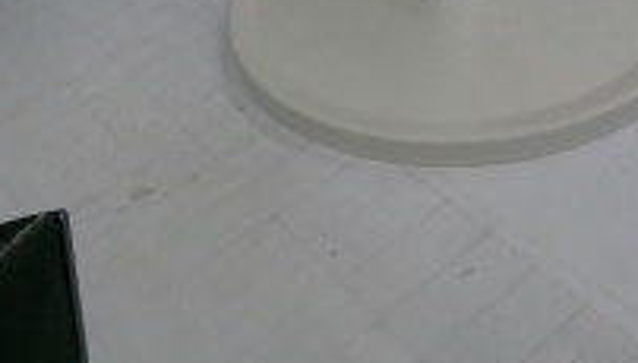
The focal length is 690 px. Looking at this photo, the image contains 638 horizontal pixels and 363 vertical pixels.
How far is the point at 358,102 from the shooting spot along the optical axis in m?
0.263

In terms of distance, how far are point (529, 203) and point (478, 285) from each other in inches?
1.47

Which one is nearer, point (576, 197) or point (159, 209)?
point (576, 197)

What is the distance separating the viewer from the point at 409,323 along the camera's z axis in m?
0.206

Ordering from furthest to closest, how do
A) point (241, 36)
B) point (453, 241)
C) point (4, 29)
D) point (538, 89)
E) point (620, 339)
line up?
point (4, 29), point (241, 36), point (538, 89), point (453, 241), point (620, 339)

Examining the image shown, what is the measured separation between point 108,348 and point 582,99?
18.3 centimetres

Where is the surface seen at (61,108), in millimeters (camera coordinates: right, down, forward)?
(-115, -32, 311)

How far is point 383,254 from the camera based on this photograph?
0.225 m

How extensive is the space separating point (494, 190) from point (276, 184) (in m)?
0.079

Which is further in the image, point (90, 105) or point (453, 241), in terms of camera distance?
point (90, 105)

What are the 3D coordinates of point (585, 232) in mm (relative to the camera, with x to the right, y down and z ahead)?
(85, 16, 217)

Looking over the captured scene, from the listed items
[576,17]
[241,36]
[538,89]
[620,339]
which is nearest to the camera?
[620,339]

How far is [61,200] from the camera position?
0.269 meters

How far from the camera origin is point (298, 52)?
0.292 meters

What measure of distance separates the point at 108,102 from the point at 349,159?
0.119 m

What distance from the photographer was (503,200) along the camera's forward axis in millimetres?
232

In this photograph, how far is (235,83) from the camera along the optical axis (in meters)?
0.301

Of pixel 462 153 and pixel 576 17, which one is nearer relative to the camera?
pixel 462 153

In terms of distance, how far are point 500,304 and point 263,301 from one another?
0.243 ft

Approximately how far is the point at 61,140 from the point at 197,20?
0.091m

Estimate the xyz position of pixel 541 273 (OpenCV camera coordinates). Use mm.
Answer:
(69, 28, 210)

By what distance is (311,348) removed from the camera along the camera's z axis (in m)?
0.206

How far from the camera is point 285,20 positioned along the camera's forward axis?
309 mm
